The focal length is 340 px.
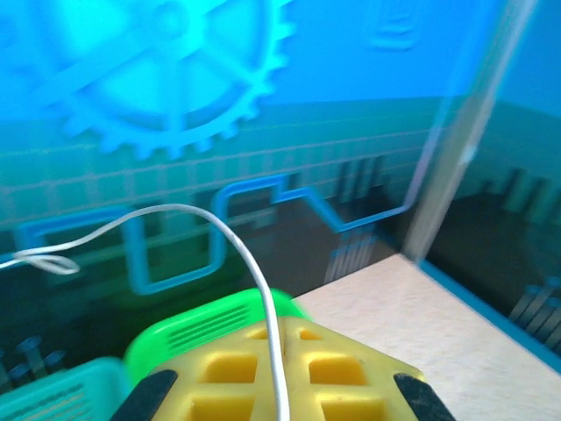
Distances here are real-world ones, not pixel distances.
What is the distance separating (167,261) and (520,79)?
69.0cm

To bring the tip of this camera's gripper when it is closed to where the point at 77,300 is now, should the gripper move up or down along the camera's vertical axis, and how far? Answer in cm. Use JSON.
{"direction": "down", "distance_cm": 7.9}

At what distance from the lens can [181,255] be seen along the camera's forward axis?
48.3 cm

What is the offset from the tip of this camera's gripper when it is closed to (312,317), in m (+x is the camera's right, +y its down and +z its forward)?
(0.062, 0.176, 0.577)

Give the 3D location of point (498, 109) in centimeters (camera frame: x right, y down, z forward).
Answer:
(42.7, -19.7, 66.1)

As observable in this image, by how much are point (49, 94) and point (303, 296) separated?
0.558 meters

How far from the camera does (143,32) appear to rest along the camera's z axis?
0.322m

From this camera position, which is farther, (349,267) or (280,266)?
(349,267)

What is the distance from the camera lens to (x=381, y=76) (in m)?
0.527

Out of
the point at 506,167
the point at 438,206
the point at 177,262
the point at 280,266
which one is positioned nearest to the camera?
the point at 177,262

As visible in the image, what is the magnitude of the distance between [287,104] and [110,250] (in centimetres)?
29.3

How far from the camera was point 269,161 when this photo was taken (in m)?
0.489

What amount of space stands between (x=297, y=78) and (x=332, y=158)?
15.8 cm

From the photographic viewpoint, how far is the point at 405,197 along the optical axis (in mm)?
755

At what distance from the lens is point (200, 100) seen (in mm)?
387

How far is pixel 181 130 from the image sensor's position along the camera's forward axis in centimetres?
39.3

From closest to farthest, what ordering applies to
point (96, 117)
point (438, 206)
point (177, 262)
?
point (96, 117) < point (177, 262) < point (438, 206)

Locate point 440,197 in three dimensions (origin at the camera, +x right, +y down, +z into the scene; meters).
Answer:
(0.370, -0.028, 0.785)

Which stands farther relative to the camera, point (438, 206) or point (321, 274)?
point (438, 206)

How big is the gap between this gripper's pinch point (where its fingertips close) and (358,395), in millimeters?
38

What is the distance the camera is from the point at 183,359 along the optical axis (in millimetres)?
68

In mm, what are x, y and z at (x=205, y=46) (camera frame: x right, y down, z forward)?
(-80, -173, 360)

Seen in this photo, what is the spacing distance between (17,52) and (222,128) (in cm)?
20.5

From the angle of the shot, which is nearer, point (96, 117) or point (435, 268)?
point (96, 117)

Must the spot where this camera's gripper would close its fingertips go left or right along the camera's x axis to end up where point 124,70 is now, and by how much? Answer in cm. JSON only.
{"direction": "left", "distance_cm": 15.3}

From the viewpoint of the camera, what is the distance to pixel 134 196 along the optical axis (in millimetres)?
400

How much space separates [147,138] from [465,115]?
0.628 metres
